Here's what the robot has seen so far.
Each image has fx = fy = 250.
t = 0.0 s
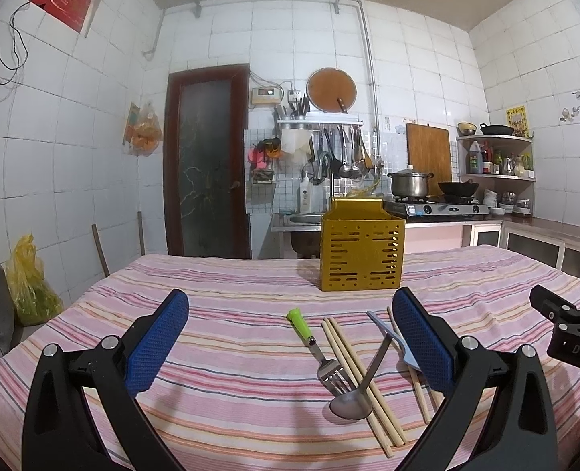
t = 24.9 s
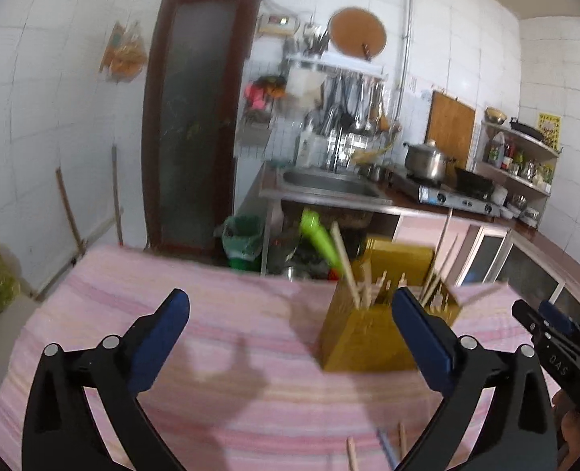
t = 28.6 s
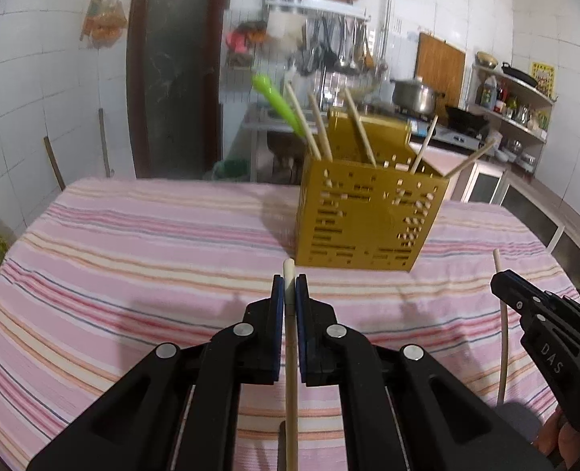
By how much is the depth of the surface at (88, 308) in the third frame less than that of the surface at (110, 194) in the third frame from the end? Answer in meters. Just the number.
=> 1.10
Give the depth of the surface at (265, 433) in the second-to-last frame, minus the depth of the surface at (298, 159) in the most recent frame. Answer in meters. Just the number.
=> -0.89
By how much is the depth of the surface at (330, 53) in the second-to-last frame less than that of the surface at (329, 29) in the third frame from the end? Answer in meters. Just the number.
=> 0.35
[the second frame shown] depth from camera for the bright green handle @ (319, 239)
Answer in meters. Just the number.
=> 0.25
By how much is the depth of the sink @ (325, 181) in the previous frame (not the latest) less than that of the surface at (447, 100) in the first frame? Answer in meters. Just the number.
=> 0.42
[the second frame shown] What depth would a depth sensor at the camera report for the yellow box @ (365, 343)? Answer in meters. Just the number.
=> 0.26
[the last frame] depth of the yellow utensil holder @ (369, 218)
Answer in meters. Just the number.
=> 0.25
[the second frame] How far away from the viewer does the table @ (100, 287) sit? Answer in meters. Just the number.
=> 0.32
